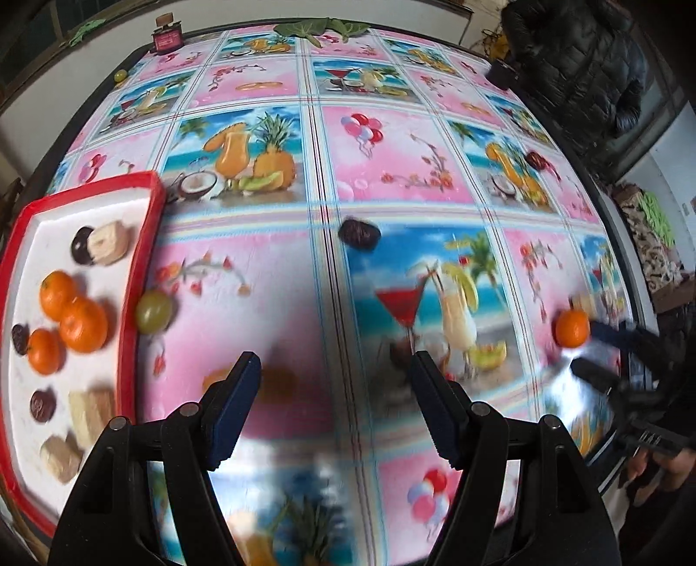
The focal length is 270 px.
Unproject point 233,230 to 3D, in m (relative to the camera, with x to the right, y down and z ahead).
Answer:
(-0.068, -0.037, 0.169)

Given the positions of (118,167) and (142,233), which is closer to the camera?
(142,233)

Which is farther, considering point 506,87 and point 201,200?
point 506,87

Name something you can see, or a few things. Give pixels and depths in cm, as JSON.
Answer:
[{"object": "green grape", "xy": [153, 311], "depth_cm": 12.7}, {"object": "red-rimmed white rectangular tray", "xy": [144, 244], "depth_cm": 13.3}]

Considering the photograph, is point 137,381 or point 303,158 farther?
point 303,158

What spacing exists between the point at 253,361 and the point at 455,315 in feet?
0.431

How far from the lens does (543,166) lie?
24.1 centimetres

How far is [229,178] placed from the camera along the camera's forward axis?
0.185 meters

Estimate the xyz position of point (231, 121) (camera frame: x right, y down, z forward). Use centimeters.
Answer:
(-10.0, -15.7, 20.9)

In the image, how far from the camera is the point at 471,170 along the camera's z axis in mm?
226

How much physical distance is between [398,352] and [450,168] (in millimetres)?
178

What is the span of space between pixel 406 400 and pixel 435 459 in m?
0.046

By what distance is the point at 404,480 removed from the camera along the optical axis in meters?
0.126

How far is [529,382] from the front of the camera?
0.513 ft

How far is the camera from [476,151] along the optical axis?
24.0 centimetres

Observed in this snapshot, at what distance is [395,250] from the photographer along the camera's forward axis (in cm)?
17.9

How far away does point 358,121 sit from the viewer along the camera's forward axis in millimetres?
225

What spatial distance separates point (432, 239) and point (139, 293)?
200 millimetres
